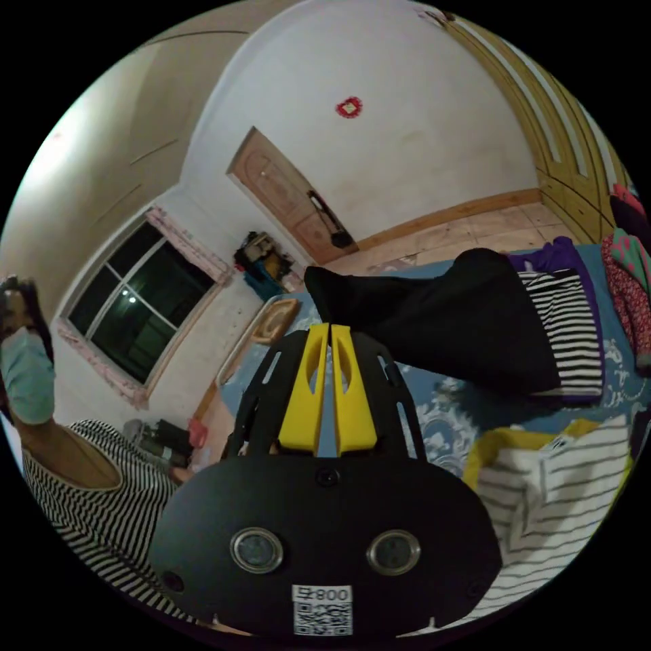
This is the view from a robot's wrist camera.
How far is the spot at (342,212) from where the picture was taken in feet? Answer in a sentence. In this image, the depth of the spot at (342,212) is roughly 8.0 feet.
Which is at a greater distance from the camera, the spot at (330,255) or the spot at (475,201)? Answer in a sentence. Of the spot at (330,255) and the spot at (475,201), the more distant from the viewpoint is the spot at (330,255).
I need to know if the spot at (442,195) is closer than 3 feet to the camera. no
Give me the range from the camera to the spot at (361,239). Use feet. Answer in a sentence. The estimated depth of the spot at (361,239) from the camera is 8.8 feet.
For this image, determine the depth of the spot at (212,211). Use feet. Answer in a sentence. The distance from the camera to the spot at (212,211) is 10.1 feet.
